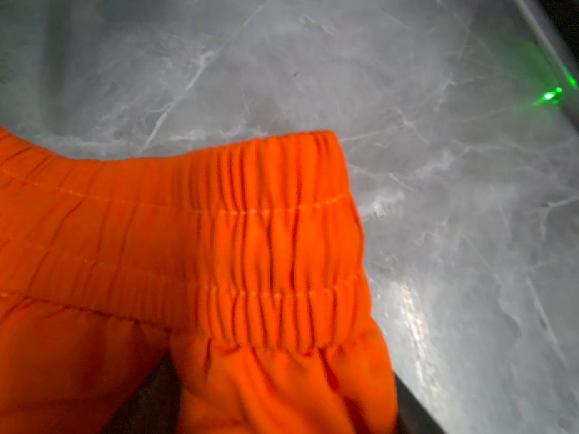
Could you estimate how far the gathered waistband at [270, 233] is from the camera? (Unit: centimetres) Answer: ~9.4 cm
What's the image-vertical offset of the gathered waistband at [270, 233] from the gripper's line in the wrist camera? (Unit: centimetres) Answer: up 3.9 cm
